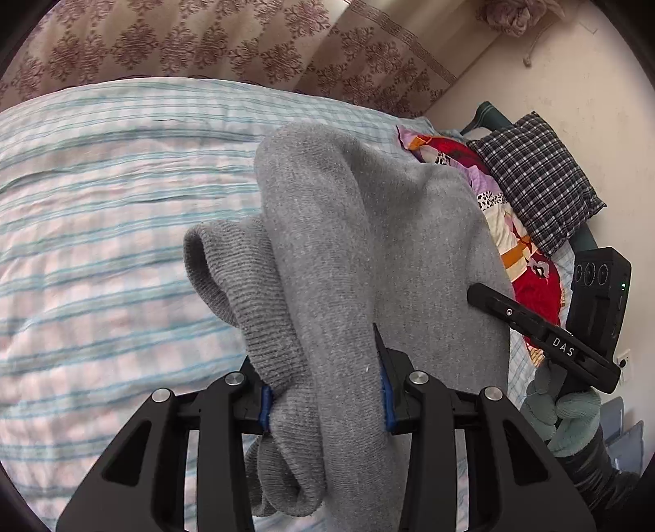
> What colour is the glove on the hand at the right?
The glove is a greyish green.
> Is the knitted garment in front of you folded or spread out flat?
Folded over
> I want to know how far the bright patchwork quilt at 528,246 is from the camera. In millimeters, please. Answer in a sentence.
I'd say 574 mm.
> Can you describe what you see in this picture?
My black gripper is at a grey knitted garment on a bed with a striped sheet, with a dark checked pillow, a colourful cloth and a gloved hand holding a black device off to the right.
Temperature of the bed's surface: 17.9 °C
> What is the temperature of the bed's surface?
17.9 °C
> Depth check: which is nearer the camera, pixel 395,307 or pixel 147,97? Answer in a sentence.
Pixel 395,307 is closest.
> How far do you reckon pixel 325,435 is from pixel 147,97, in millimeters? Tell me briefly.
Estimated: 423 mm.
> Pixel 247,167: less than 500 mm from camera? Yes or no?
Yes.
